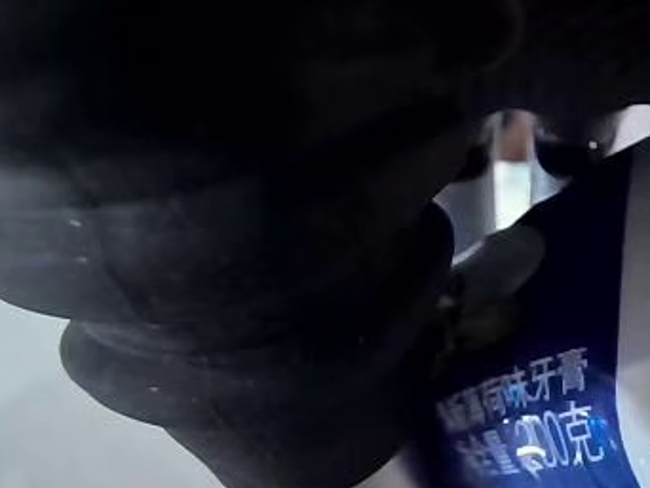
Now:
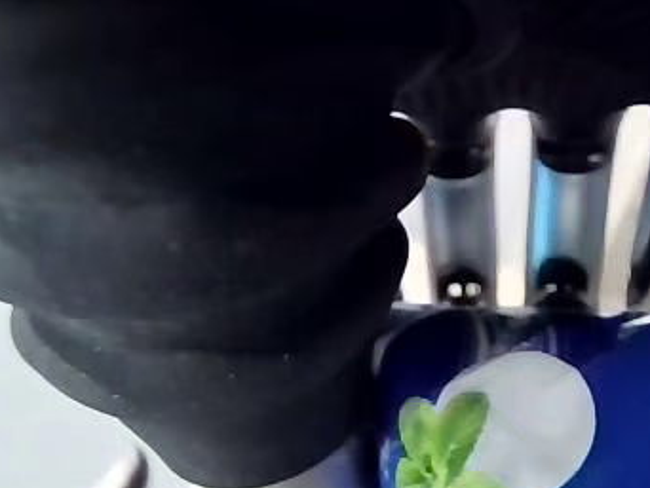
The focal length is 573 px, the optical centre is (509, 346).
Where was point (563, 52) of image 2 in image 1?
on the gripper
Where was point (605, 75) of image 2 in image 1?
on the gripper
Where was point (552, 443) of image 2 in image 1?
moved
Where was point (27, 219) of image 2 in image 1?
on the gripper
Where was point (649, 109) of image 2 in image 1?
on the gripper
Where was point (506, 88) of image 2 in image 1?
on the gripper
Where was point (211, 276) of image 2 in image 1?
on the gripper
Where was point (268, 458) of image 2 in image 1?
on the gripper
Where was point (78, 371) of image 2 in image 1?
on the gripper
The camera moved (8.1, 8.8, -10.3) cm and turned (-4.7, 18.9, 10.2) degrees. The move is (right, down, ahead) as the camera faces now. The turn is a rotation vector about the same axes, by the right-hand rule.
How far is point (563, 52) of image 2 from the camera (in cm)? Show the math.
In image 1: it moves with the camera, so can't triangulate
Depth by eye ≈ 6.6 cm
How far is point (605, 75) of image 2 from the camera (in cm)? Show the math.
In image 1: it moves with the camera, so can't triangulate
Depth by eye ≈ 7.0 cm
